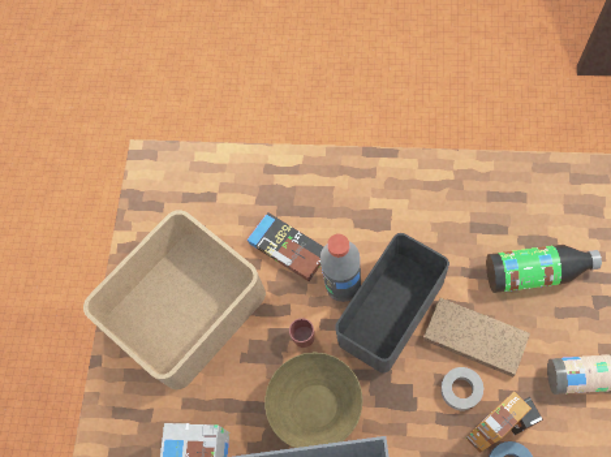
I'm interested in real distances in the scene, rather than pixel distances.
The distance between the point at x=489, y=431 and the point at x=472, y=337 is 21.1 centimeters.
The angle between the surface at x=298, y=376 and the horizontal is 46 deg.
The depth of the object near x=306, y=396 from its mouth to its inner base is 5.0 centimeters.
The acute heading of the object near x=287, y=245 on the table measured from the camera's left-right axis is 35 deg.
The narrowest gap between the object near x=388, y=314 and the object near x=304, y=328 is 3.5 centimeters.
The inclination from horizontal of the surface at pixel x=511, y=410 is 0 deg.
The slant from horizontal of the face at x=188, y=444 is 0 deg.
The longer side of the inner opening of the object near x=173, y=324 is 20.2 centimeters.
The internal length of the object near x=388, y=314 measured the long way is 17.8 centimeters.
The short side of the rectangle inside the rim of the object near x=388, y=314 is 8.8 centimeters.
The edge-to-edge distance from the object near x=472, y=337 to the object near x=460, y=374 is 1.8 centimeters.
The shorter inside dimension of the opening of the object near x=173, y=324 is 16.9 centimeters.
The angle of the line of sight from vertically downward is 23 deg.
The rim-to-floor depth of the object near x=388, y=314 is 8.2 centimeters.
